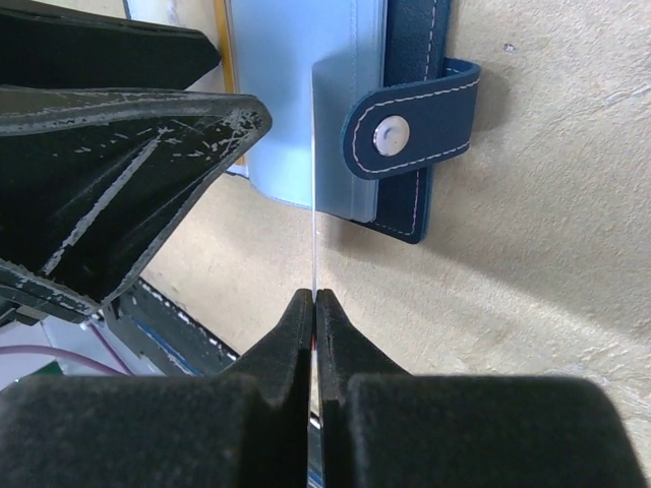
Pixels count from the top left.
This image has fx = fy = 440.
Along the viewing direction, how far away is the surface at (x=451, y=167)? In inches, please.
5.5

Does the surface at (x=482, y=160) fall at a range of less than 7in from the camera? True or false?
True.

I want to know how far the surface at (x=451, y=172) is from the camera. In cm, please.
14.2

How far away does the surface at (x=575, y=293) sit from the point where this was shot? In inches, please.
5.2

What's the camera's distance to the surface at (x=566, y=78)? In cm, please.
11.0

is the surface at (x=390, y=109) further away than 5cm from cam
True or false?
True.

